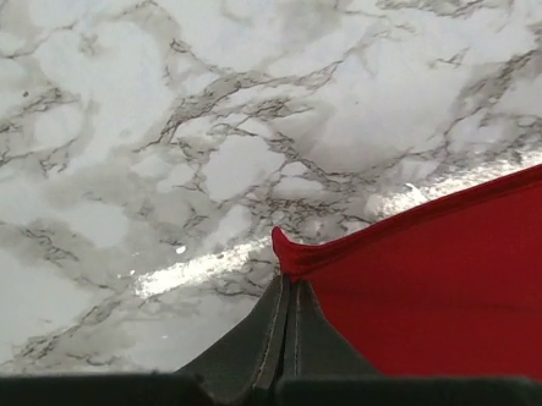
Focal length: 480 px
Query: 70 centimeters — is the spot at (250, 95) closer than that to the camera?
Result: Yes
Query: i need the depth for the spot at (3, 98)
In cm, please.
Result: 34.5 centimeters
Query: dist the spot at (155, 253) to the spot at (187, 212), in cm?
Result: 3.5 centimeters
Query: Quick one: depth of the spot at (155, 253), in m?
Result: 0.332 meters
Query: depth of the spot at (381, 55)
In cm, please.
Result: 34.9 centimeters
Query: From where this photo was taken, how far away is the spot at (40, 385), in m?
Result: 0.035 meters
